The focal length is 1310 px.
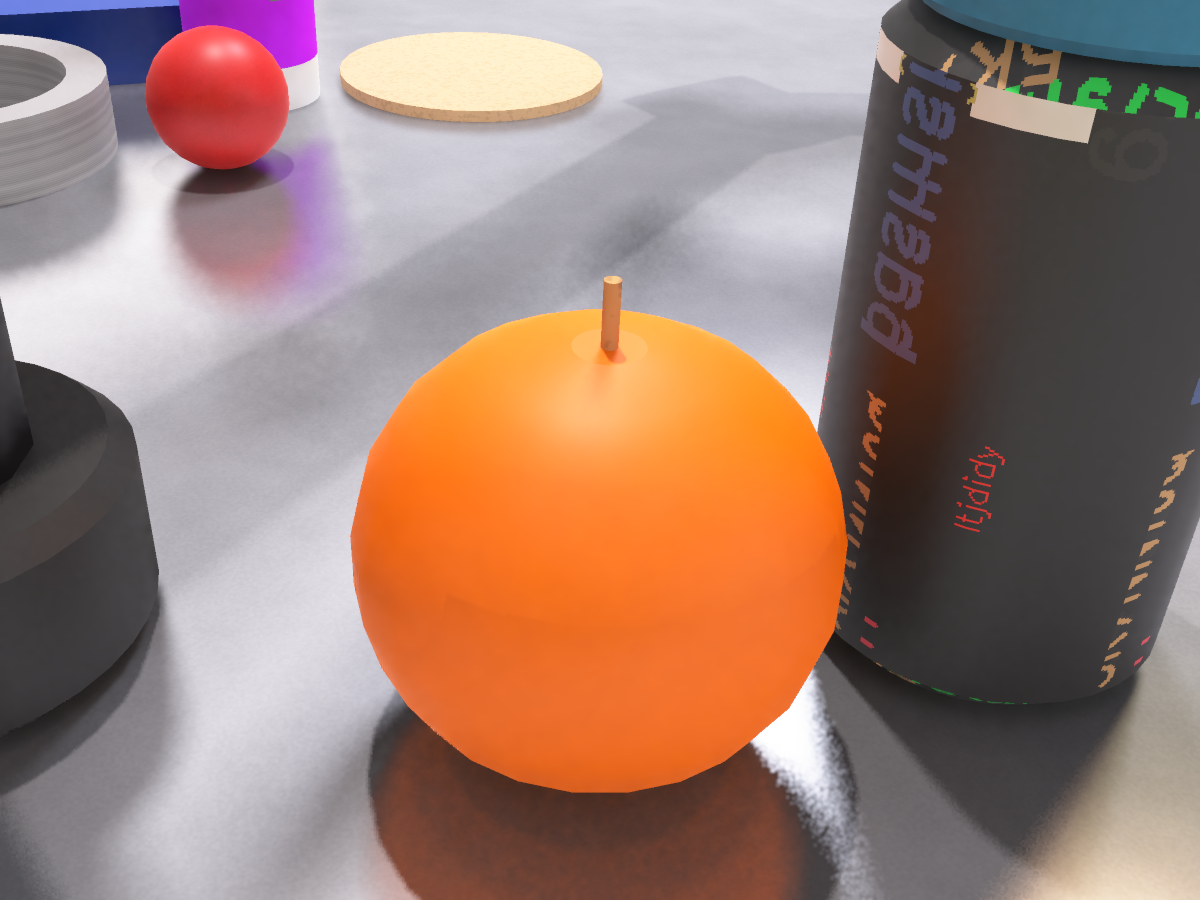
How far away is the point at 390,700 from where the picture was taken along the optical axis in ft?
0.716

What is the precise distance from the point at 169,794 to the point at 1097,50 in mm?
167

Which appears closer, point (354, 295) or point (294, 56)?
point (354, 295)

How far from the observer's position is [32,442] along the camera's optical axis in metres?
0.215

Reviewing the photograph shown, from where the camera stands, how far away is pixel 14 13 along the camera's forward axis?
0.454 meters

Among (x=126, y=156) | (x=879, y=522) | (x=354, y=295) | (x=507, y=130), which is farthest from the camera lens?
(x=507, y=130)

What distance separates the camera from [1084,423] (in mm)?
186

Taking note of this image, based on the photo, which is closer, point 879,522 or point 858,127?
point 879,522

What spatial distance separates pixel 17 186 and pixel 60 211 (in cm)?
1.6

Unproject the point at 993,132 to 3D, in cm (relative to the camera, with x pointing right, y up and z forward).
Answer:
(5.2, 4.2, 17.2)

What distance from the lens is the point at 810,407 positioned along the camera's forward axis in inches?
12.00

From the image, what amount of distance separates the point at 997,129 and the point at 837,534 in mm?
58

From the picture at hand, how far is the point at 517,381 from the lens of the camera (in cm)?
17.6

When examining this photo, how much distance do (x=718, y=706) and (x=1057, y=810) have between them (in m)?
0.068

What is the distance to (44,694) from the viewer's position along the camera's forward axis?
0.674ft

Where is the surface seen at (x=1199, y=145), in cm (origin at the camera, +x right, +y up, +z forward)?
(7.5, 3.8, 16.4)

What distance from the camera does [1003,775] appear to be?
210mm
